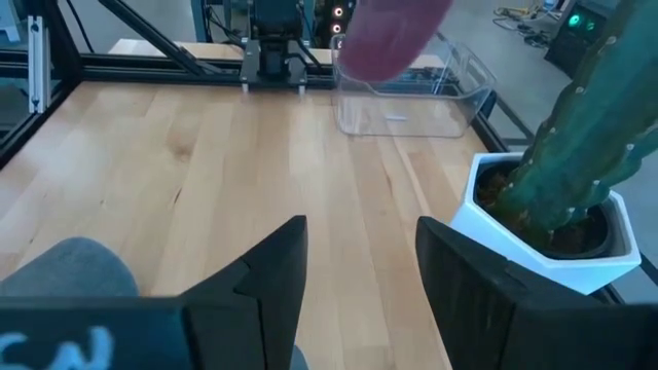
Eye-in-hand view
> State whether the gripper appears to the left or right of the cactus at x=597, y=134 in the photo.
left
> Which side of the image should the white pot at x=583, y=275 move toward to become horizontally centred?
left
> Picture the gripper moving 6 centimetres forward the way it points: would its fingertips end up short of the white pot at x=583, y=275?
yes
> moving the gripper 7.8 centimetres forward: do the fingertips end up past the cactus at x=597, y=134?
no
